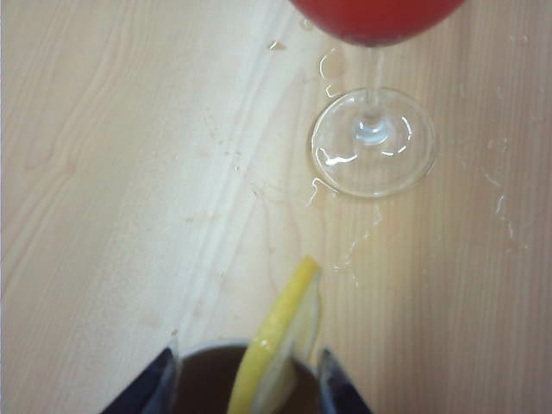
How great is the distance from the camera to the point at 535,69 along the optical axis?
9.29 inches

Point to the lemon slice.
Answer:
[278,343]

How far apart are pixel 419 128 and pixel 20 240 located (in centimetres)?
26.6

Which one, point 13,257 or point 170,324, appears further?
point 13,257

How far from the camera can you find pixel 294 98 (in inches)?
10.22

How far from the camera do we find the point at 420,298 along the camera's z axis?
20.5cm

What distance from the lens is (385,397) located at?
0.192 m

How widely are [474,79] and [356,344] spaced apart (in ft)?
0.568

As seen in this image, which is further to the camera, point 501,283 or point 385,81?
point 385,81

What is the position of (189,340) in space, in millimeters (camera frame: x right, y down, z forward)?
(-52, 74, 219)

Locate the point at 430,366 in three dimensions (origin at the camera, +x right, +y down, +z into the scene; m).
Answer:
(0.072, 0.078, 0.193)

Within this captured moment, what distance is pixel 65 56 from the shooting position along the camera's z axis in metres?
0.310

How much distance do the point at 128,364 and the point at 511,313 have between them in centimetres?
20.4

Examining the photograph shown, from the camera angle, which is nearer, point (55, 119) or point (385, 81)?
point (385, 81)

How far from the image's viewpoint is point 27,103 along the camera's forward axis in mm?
301

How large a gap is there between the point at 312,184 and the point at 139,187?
0.375 ft

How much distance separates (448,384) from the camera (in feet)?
0.621

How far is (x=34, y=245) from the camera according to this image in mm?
257
